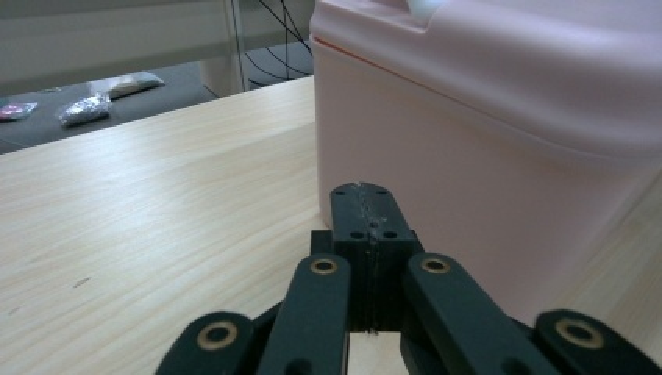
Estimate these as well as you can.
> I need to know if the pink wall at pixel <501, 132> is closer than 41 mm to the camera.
no
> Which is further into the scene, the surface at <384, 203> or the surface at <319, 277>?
the surface at <384, 203>
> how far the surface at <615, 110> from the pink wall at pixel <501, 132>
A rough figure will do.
27 mm
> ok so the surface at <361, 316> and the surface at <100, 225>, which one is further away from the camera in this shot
the surface at <100, 225>
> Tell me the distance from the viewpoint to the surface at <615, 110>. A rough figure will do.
78 mm
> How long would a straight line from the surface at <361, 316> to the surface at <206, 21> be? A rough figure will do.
1593 mm
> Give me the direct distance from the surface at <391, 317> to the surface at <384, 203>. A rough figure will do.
31 mm
